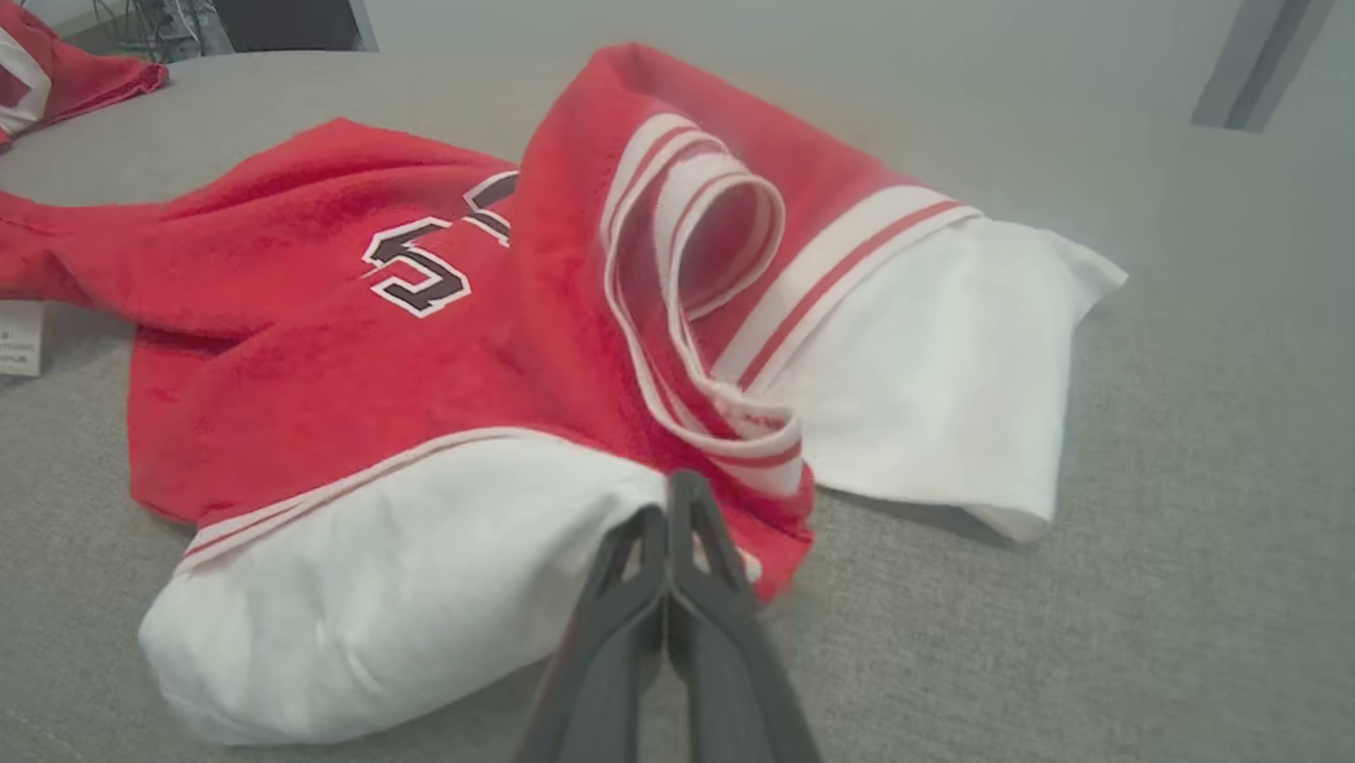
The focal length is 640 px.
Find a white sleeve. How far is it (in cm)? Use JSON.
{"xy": [922, 386], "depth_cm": 18.1}
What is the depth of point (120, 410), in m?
0.227
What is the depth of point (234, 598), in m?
0.137
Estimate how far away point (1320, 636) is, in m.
0.147
